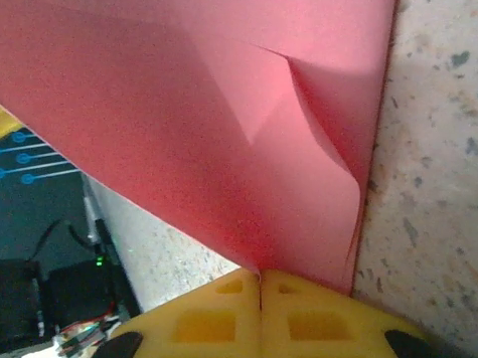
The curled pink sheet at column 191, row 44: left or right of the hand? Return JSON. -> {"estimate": "left"}
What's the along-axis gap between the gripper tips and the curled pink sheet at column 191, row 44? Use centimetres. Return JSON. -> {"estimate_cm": 1.0}
